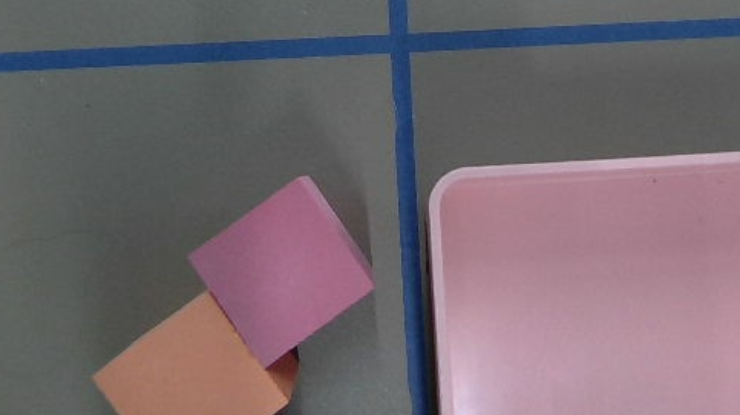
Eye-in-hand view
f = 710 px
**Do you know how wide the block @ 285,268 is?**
It measures about 2.3 in.

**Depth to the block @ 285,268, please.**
The block @ 285,268 sits about 11.6 in away.

